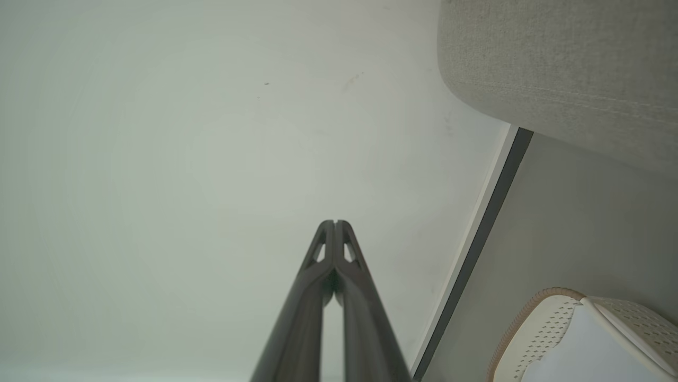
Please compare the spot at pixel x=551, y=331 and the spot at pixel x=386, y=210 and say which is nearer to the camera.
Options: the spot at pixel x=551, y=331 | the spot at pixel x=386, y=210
the spot at pixel x=551, y=331
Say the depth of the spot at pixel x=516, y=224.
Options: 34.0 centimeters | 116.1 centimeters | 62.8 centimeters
62.8 centimeters
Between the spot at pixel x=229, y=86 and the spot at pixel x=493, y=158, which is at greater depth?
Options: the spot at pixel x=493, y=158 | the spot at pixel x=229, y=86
the spot at pixel x=493, y=158
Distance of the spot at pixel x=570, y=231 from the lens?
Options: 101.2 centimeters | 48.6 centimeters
48.6 centimeters
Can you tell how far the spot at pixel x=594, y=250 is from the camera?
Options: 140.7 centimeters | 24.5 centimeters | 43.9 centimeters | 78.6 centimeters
43.9 centimeters
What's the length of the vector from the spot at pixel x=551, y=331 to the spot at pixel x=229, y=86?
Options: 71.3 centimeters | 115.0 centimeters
71.3 centimeters
